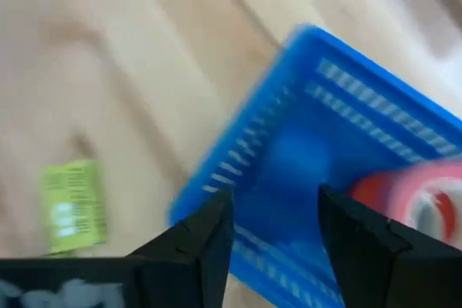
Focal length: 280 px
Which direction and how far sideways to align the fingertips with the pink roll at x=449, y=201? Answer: The side offset from the fingertips to the pink roll at x=449, y=201 works out to 3.5 inches right.
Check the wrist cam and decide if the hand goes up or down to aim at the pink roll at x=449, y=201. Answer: For the fingers to point right at the pink roll at x=449, y=201, the wrist-cam view says move down.
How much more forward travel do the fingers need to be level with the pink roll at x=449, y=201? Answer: Projected onto the approach axis, the distance from the fingertips to the pink roll at x=449, y=201 comes to 1.1 inches.
